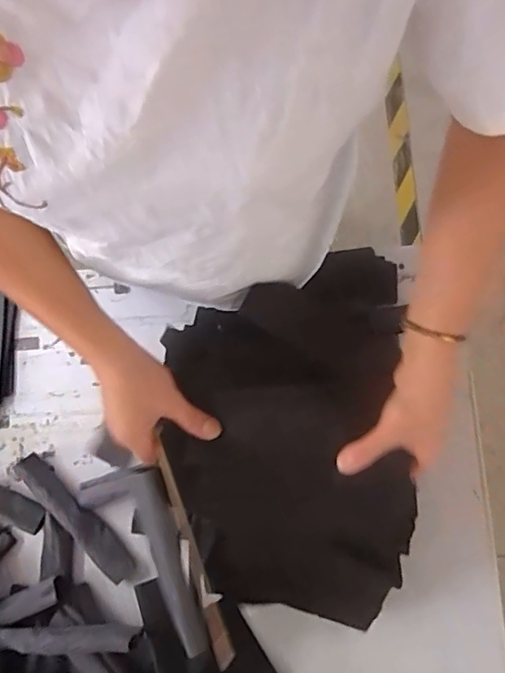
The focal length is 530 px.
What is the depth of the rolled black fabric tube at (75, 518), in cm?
62.8
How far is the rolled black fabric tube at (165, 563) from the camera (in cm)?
50.8
